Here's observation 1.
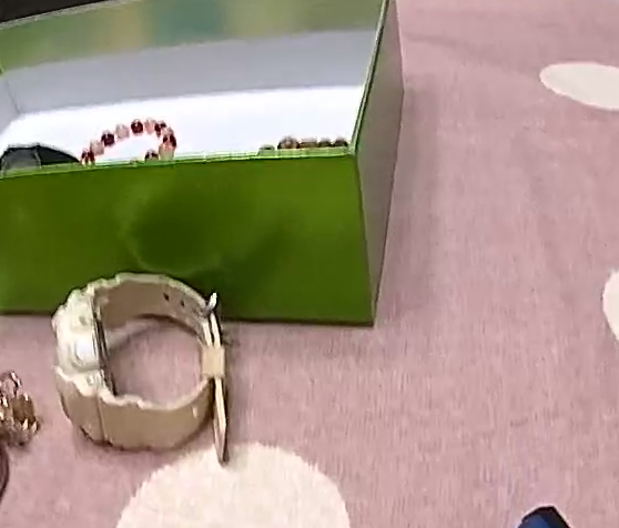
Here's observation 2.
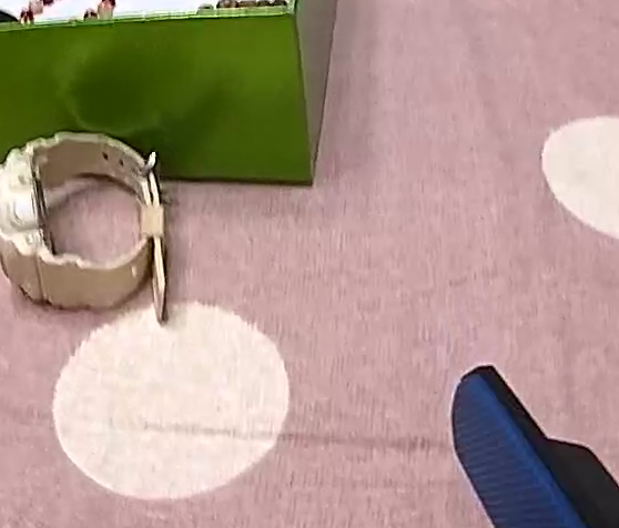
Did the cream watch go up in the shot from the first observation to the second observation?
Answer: yes
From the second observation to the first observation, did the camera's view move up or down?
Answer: up
